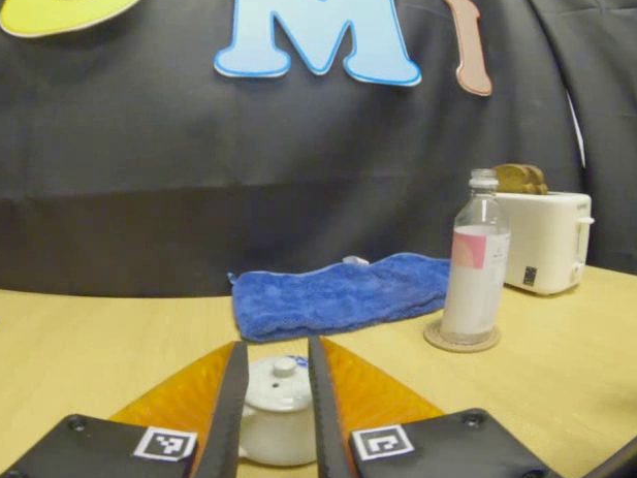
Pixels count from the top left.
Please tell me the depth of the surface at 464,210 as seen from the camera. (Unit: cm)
The depth is 31.3 cm.
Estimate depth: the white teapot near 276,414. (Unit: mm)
Roughly 153 mm from the viewpoint.
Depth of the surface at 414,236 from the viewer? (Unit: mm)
603 mm, roughly.
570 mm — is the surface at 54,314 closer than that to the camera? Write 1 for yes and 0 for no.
1
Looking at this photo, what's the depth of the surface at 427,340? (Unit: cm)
About 34.5 cm.
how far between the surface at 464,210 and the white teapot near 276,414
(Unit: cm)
Looks like 26.9 cm.
